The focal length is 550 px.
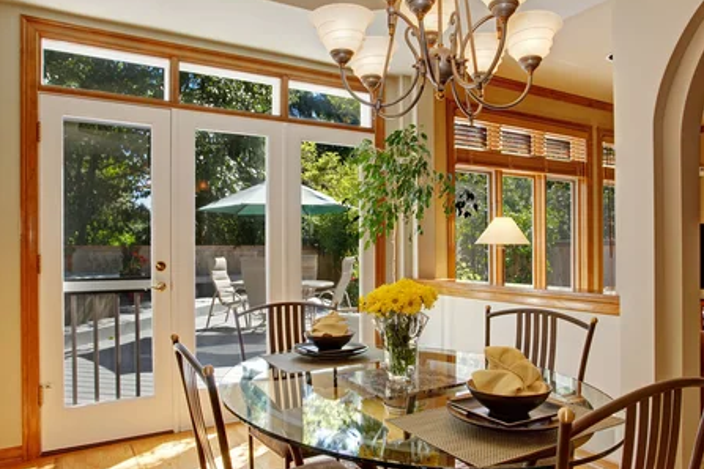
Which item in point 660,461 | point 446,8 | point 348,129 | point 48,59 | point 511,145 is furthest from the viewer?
point 511,145

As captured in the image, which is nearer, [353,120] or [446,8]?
[446,8]

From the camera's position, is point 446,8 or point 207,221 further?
point 207,221

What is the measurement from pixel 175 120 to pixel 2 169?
994 mm

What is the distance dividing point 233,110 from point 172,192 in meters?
0.70

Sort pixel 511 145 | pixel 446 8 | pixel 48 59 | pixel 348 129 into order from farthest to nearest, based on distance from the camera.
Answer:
pixel 511 145, pixel 348 129, pixel 48 59, pixel 446 8

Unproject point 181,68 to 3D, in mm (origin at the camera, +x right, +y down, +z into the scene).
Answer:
(-1108, -1084, 3628)

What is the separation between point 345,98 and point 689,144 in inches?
95.0

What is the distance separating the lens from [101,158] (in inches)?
133

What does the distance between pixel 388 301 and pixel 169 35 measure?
8.54 feet

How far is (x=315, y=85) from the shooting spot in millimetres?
4067

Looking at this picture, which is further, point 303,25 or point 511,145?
point 511,145

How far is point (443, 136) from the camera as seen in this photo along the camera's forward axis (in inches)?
173

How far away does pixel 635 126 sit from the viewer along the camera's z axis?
2.58 metres

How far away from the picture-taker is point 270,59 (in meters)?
3.84

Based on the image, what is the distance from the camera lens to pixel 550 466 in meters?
1.22

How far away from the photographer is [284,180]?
12.7 ft

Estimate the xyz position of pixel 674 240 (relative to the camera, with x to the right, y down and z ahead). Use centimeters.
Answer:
(148, 3, 246)

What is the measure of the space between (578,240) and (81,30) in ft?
16.0

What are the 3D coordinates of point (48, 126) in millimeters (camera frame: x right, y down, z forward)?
(-1743, -618, 3210)

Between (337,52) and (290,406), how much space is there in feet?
4.23

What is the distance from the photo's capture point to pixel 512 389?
1.41 m

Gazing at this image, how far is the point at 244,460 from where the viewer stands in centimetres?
307
